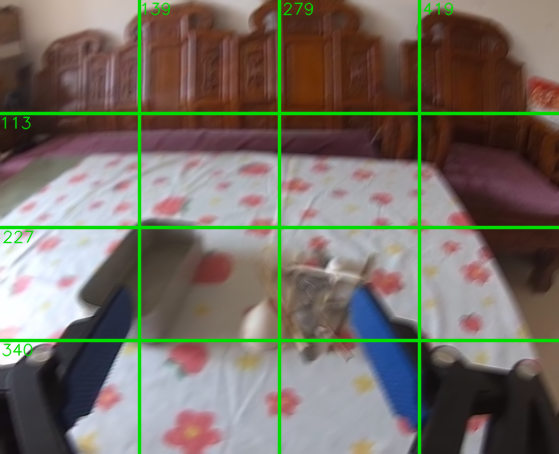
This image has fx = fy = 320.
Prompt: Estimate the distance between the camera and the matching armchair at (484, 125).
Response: The photo places the matching armchair at (484, 125) at a depth of 128.1 cm.

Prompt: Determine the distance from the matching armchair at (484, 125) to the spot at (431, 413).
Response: The real-world distance between the matching armchair at (484, 125) and the spot at (431, 413) is approximately 164.3 cm.

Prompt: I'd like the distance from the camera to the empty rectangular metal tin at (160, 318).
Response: The empty rectangular metal tin at (160, 318) is at a depth of 35.8 cm.

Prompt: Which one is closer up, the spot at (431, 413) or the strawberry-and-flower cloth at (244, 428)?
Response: The spot at (431, 413) and the strawberry-and-flower cloth at (244, 428) differ in depth, and the closer of them is the spot at (431, 413).

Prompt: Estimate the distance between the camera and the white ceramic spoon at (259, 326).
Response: The camera sees the white ceramic spoon at (259, 326) at a depth of 36.7 cm.

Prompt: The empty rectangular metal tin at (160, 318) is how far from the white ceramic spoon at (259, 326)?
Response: In the real scene, the white ceramic spoon at (259, 326) and the empty rectangular metal tin at (160, 318) are separated by 11.8 cm, point to point.

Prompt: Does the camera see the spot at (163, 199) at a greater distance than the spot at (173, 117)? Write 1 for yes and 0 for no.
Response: 0

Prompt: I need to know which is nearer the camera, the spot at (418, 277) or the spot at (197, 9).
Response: Out of the spot at (418, 277) and the spot at (197, 9), closest to the camera is the spot at (418, 277).

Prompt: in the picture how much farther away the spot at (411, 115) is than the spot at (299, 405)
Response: Depth-wise, the spot at (411, 115) exceeds the spot at (299, 405) by 55.5 cm.

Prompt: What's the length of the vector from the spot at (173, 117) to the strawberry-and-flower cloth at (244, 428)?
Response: As the crow flies, the spot at (173, 117) to the strawberry-and-flower cloth at (244, 428) is 152.9 cm.

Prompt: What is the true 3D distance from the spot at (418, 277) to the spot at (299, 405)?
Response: The straight-line distance between the spot at (418, 277) and the spot at (299, 405) is 27.4 cm.

